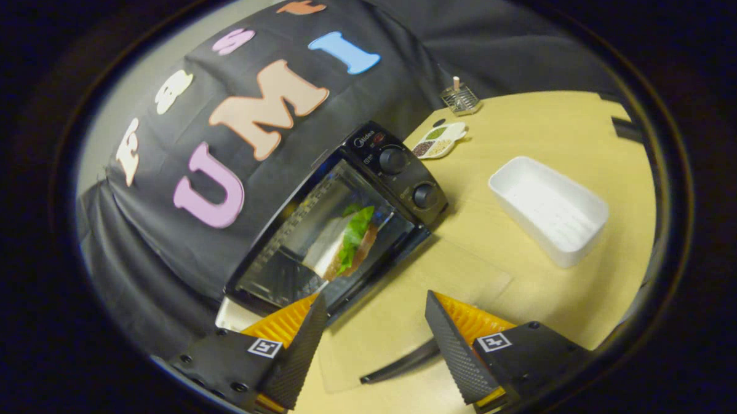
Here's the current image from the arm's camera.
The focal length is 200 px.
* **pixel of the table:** column 532, row 123
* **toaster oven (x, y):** column 340, row 226
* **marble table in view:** No
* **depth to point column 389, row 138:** 236 mm
